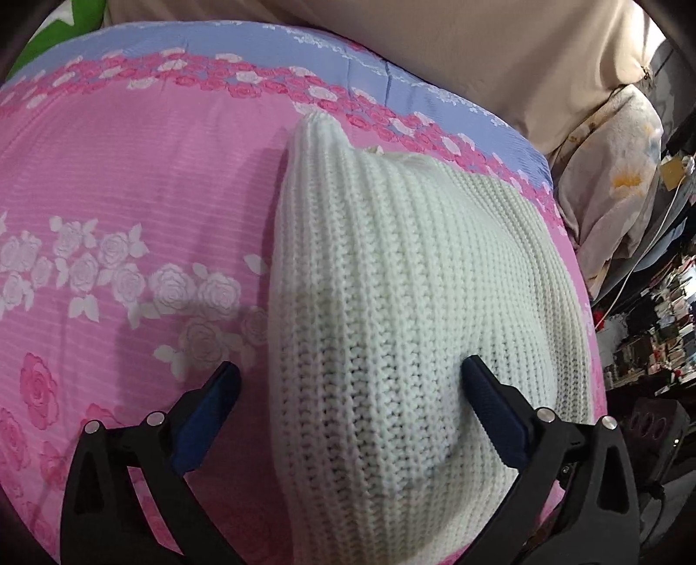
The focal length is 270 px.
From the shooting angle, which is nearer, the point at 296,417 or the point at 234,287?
the point at 296,417

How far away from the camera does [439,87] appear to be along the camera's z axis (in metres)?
0.450

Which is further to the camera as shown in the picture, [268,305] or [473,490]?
[268,305]

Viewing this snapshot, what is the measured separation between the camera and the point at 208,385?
3.36 inches

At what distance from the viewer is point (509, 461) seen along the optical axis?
6.1 cm

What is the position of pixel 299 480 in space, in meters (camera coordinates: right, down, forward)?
(-0.017, 0.073, 0.078)

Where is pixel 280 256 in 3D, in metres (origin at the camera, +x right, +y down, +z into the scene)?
(-0.031, -0.012, 0.122)

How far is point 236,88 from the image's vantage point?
0.200 meters

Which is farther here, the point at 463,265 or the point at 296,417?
the point at 463,265

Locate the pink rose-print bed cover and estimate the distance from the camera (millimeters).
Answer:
(130, 195), 118 millimeters

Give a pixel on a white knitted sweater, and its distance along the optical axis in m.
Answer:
(404, 304), 0.099 m

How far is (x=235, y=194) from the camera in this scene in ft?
0.498

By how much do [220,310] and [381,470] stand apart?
0.101 metres

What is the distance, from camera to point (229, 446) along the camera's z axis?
0.308ft

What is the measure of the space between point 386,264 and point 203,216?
10.8 centimetres

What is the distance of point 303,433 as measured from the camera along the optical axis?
0.084m

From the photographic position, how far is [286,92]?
0.741 ft

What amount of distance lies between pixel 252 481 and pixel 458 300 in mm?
124

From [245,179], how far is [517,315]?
0.185 meters
